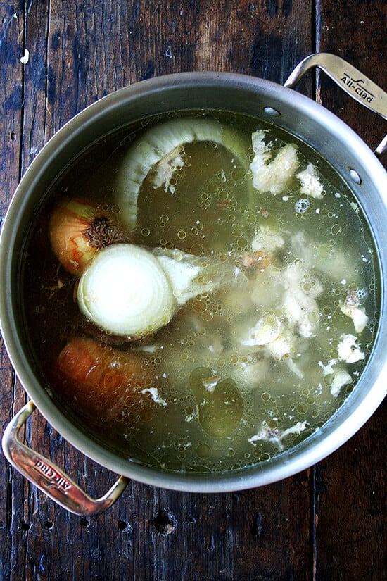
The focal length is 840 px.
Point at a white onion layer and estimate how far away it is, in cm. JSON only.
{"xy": [162, 148], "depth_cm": 61.9}
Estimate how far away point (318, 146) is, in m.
0.62
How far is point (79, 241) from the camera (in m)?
0.61
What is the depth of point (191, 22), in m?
0.65
